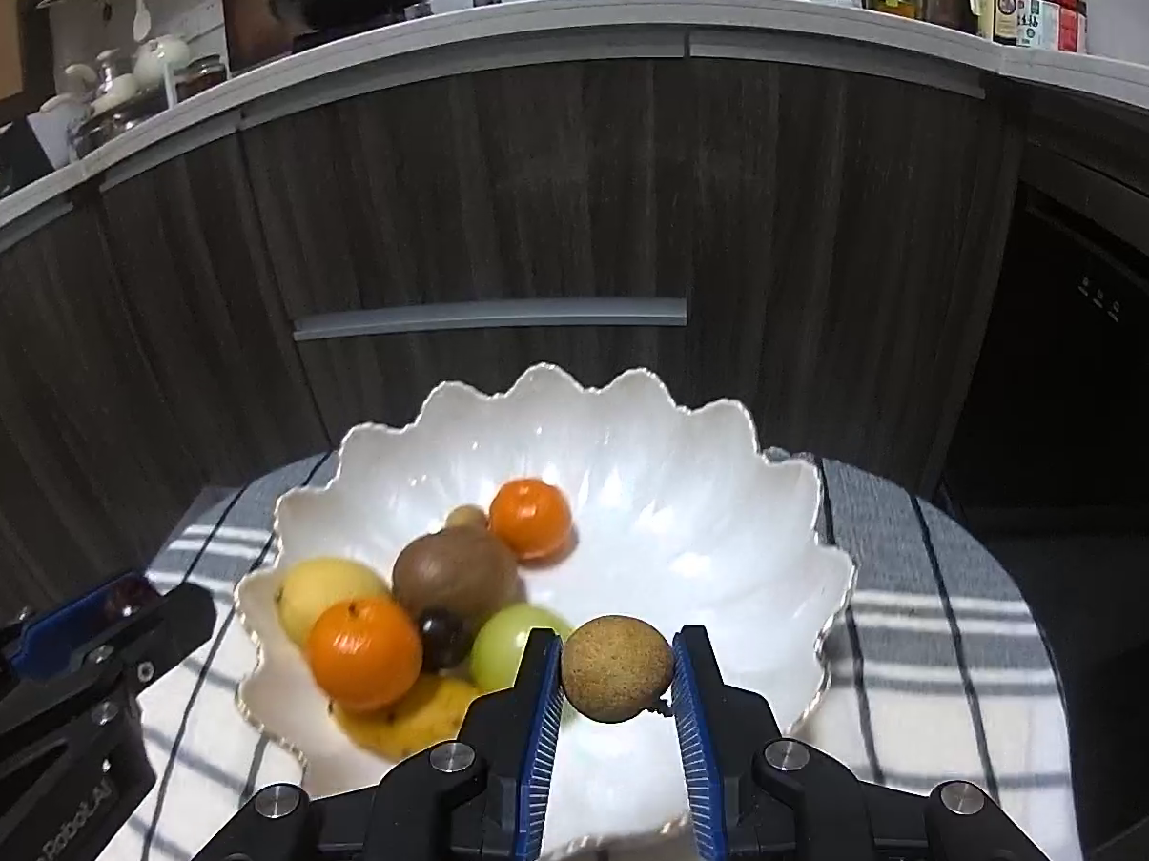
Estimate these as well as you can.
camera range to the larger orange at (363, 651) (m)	0.20
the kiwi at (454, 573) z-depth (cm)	27
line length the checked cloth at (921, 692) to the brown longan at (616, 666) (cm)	22
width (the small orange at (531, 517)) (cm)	5
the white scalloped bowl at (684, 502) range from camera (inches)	13
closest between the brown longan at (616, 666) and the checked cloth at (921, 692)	brown longan
